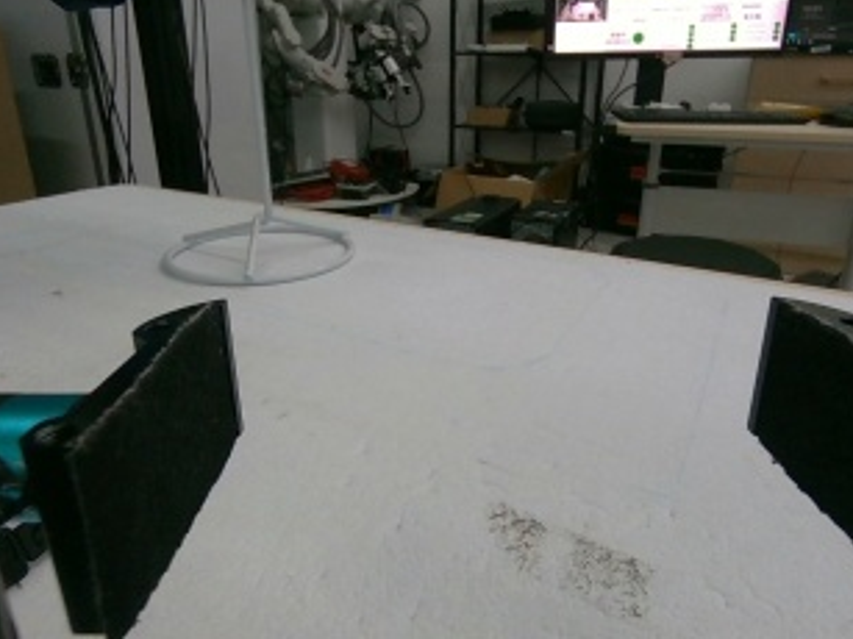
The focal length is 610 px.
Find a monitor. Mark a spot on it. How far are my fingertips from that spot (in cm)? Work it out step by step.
Where the fingertips would meet: pixel (478, 339), depth ~ 11.2 cm
Monitor: pixel (623, 12), depth ~ 159.5 cm
Forward = object depth - fingertip depth = 159.5 - 11.2 = 148.3 cm
Right of the fingertips ~ 50.4 cm
Down from the fingertips ~ -78.1 cm
Distance = sqrt(forward**2 + right**2 + down**2) = sqrt(148.3**2 + 50.4**2 + (-78.1)**2) = 175.0 cm
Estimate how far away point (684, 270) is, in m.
0.419
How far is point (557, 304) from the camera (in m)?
0.362
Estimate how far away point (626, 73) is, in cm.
300.4
